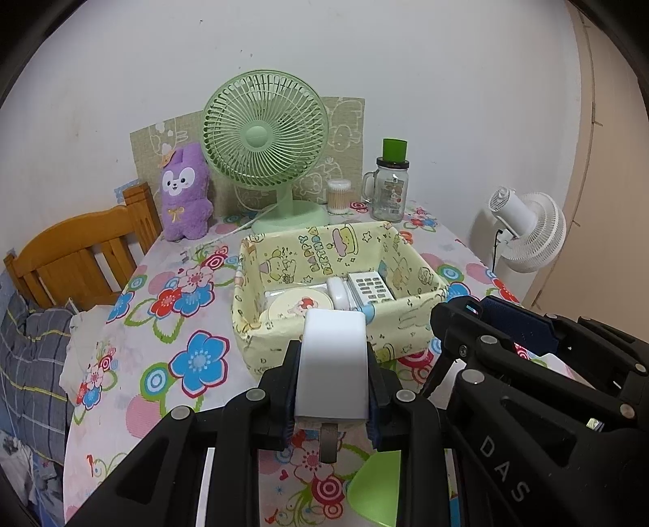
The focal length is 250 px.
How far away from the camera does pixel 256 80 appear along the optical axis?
0.272 metres

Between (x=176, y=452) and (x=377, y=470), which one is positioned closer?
(x=176, y=452)

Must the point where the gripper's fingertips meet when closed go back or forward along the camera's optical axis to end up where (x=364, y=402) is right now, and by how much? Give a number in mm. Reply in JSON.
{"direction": "back", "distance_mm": 51}

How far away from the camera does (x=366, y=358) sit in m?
0.091

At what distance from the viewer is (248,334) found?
180mm

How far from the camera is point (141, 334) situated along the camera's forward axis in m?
0.293

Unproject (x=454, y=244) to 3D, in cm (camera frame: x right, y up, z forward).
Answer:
(26.9, 8.3, 47.4)

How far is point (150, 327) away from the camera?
0.997 ft

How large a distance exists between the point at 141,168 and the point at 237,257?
0.397 meters

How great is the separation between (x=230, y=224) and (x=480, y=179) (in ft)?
2.558

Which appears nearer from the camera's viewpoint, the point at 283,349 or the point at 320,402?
the point at 320,402

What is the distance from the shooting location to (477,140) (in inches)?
22.81

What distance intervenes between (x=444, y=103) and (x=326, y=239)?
1.901 feet

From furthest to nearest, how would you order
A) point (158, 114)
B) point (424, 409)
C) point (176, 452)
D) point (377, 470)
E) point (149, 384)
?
point (158, 114) > point (149, 384) > point (377, 470) > point (424, 409) > point (176, 452)

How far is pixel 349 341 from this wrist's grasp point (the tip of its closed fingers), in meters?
0.039

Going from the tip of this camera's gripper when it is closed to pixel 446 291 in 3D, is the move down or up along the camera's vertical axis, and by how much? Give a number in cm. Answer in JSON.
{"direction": "up", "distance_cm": 2.7}

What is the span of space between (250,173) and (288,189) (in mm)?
128

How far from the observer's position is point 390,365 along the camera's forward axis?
26.5 centimetres

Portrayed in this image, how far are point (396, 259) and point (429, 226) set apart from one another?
0.299 metres

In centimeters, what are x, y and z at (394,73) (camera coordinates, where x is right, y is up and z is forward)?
(16.8, 52.3, 44.2)

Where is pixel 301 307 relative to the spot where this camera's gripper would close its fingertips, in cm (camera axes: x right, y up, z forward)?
(-2.8, 0.9, 14.1)

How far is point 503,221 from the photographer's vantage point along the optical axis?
23.77 inches

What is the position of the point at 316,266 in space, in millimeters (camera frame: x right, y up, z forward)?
(-14, 23, 337)

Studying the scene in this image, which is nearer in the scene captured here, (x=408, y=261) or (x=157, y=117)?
(x=408, y=261)

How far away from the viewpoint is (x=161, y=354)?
0.269 metres

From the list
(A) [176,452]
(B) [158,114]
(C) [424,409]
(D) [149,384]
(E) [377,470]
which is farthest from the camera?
(B) [158,114]

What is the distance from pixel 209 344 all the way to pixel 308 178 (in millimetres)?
473
